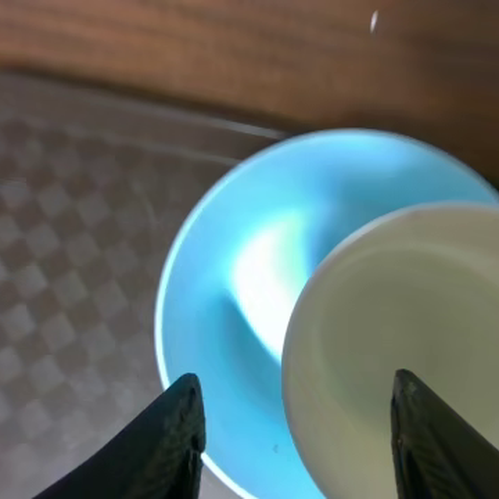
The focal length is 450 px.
Q: Current distance from fingertips to the light blue bowl at (334,178)? Tell me briefly.
A: roughly 8.2 cm
